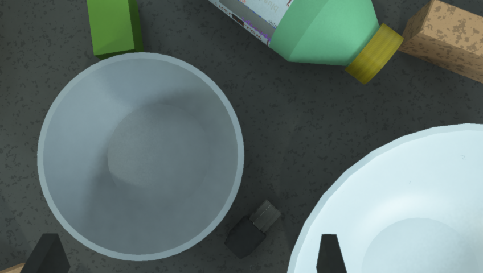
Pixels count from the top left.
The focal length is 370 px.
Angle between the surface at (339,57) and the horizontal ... 70 degrees
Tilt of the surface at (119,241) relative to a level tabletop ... 70 degrees
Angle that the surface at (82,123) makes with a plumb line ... 27 degrees
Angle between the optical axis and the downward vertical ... 3 degrees
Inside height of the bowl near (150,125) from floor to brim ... 1.5 inches
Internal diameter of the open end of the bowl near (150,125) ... 3.9 inches
